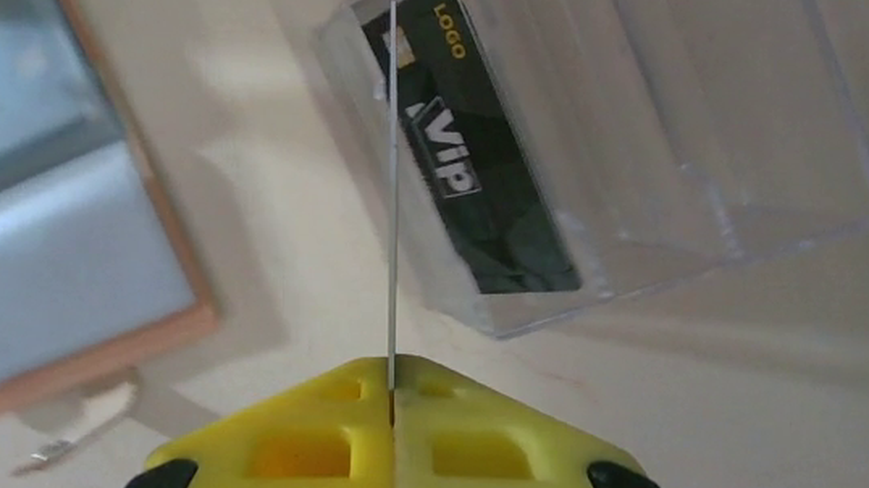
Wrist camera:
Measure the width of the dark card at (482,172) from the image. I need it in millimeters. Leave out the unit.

29

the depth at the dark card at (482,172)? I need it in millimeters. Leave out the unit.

176

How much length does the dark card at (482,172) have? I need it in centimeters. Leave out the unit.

9.0

